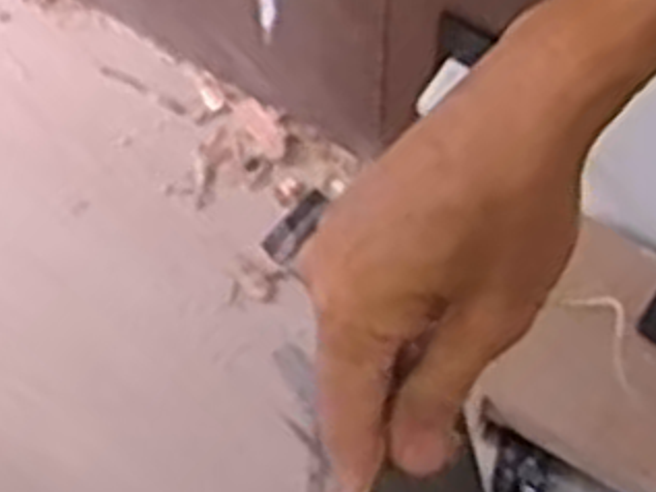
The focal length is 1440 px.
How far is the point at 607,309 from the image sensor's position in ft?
4.886

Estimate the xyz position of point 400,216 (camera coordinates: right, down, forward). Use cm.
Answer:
(2.1, -0.9, 41.2)

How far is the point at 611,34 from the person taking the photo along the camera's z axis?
1.323ft

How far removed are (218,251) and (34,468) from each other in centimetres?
33.5

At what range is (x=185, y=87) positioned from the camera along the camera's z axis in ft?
6.016

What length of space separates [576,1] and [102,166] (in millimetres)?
1409

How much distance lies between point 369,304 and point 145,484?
1.245 metres

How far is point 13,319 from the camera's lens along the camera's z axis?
1.685m

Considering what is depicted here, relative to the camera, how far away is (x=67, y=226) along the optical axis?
173.1 centimetres

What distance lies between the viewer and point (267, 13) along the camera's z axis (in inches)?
63.32

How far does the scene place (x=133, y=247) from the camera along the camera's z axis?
1737mm

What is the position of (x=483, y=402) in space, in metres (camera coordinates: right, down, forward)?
(0.163, 0.164, 1.518)

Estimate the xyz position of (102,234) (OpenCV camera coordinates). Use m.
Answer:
(-0.271, -0.014, 1.735)

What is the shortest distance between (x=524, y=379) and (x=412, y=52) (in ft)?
1.164

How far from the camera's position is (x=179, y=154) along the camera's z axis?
5.887ft

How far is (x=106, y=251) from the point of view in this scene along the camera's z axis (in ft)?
5.670
